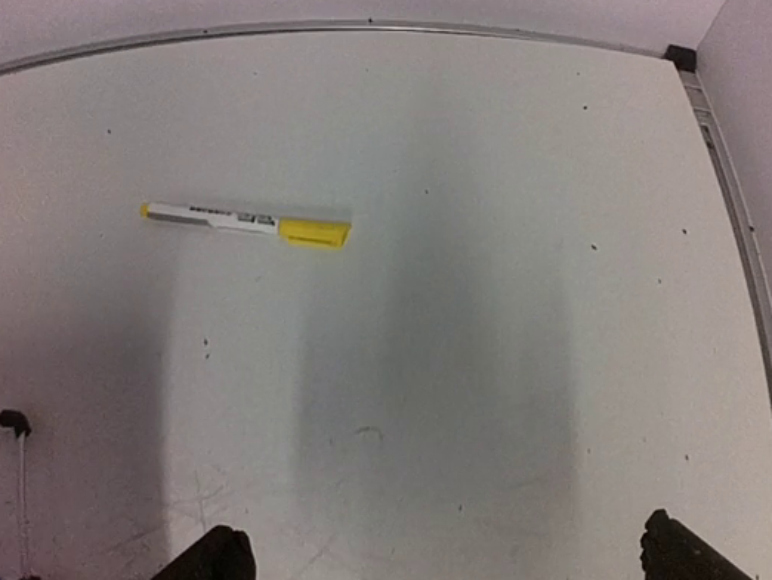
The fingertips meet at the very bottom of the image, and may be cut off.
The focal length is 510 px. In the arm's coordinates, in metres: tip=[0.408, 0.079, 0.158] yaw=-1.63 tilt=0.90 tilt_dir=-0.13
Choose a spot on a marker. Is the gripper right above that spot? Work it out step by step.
Marker: at (324, 234)
Spot straight below the gripper: (420, 536)
Error right in the image: about -0.059 m
Error up in the image: about 0.166 m
Image right, in the arm's axes = (cos(yaw), sin(yaw)) = (cos(-1.63), sin(-1.63)) = (-0.059, -0.998)
Image up, in the arm's axes = (-sin(yaw), cos(yaw)) = (0.998, -0.059)
Move = error right * image right + error up * image up = -0.059 * (-0.059, -0.998) + 0.166 * (0.998, -0.059) = (0.169, 0.049) m
New position = tip + move = (0.408, 0.079) + (0.169, 0.049) = (0.577, 0.128) m
Length of the move = sqrt(0.169^2 + 0.049^2) = 0.176 m
Lined up (within 0.02 m)? 0.176 >= 0.02, so no
